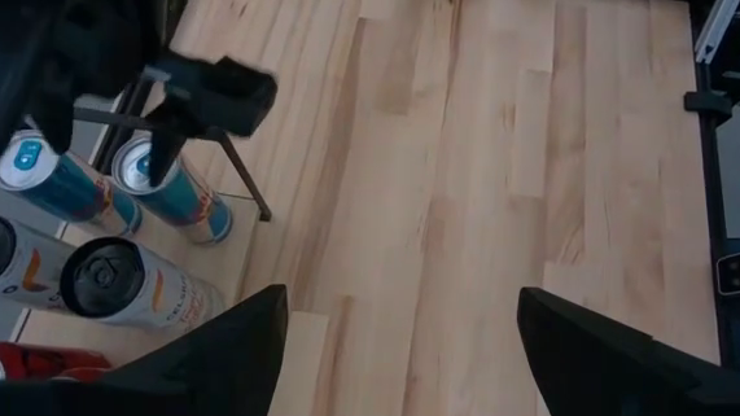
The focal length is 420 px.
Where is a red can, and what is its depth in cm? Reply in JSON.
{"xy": [0, 360], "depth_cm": 28.1}
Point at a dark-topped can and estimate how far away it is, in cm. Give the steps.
Pixel: (127, 289)
Opposite edges: (136, 326), (149, 250)
Span in the image = √((149 − 136)² + (326 − 250)²) = 77 px
Physical span ≈ 5.1 cm
Distance = focal length × physical span / span in the image = 420 × 5.1 / 77 = 27.8 cm
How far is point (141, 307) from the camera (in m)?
0.275
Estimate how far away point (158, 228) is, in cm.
44.1
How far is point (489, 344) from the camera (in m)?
0.457
